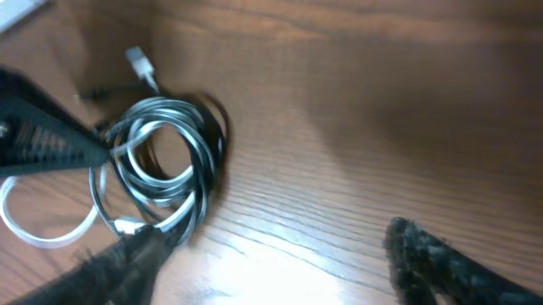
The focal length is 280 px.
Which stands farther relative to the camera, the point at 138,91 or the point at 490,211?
the point at 138,91

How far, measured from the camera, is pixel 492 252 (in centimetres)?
16.2

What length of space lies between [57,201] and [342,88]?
29.3 cm

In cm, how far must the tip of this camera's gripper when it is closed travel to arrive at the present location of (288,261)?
11.5

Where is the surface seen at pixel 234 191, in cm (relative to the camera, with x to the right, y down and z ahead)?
(-2.7, 3.1, 21.6)

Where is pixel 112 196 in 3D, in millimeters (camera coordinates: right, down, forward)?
(-145, 42, 253)

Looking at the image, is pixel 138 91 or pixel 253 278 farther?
pixel 138 91

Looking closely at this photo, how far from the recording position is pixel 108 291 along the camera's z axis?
7.4 centimetres

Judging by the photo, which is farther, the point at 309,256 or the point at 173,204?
the point at 173,204

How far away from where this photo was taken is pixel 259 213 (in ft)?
0.69

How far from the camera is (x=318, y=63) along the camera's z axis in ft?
0.66

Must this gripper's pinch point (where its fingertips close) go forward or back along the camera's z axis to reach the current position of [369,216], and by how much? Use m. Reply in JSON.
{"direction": "forward", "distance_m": 0.090}

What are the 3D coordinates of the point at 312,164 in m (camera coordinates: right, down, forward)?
(0.031, 0.010, 0.199)

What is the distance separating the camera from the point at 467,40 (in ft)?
0.57

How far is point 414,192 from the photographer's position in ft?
0.58

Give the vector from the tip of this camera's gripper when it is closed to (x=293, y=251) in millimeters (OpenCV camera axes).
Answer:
(18, 37, 104)

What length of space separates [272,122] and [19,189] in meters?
0.29

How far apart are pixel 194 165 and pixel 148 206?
65mm

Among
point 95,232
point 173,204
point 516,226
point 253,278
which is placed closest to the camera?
point 516,226

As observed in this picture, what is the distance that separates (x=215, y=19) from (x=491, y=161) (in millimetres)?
225

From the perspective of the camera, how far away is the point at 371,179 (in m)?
0.19

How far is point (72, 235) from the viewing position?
26.6cm

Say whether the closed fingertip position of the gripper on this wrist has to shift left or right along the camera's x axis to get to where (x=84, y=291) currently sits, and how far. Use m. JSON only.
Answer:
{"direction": "left", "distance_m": 0.044}

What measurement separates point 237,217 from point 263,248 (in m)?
0.03

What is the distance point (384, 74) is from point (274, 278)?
0.17 metres

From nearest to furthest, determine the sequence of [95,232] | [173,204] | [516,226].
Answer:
[516,226]
[173,204]
[95,232]

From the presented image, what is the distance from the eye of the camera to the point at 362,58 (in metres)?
0.19
